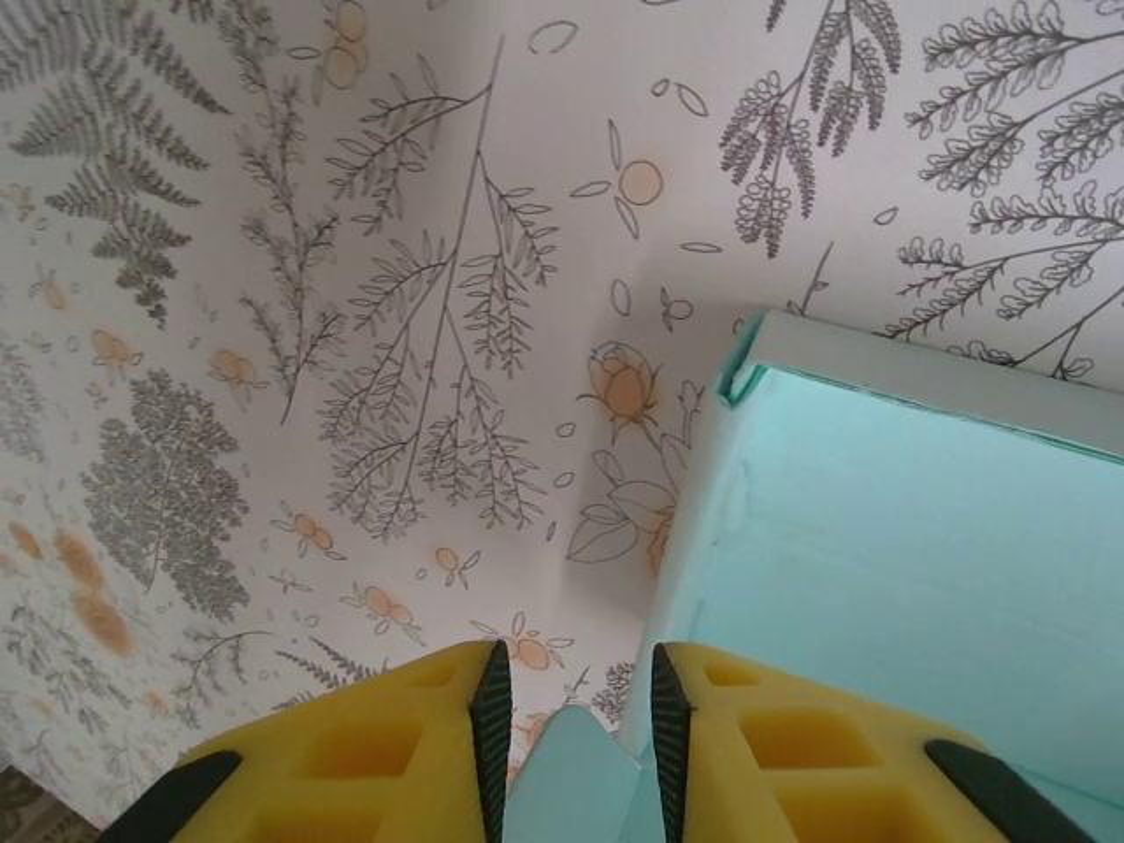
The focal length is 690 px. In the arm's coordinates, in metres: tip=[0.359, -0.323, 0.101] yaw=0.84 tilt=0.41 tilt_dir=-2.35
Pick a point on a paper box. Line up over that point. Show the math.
Paper box: at (914, 562)
Going straight down, the gripper lands at: (664, 524)
Error right in the picture ≈ 0.047 m
Error up in the picture ≈ -0.026 m
Picture right, in the arm's axes = (cos(yaw), sin(yaw)) = (cos(0.84), sin(0.84)) = (0.667, 0.745)
Picture up, in the arm's axes = (-sin(yaw), cos(yaw)) = (-0.745, 0.667)
Move = error right · picture right + error up · picture up = 0.047 · (0.667, 0.745) + (-0.026) · (-0.745, 0.667) = (0.051, 0.018) m
Target = tip + move = (0.359, -0.323) + (0.051, 0.018) = (0.410, -0.305) m
Length of the move = √(0.051² + 0.018²) = 0.054 m
Lined up before the move (within 0.02 m)? 0.054 ≥ 0.02, so no
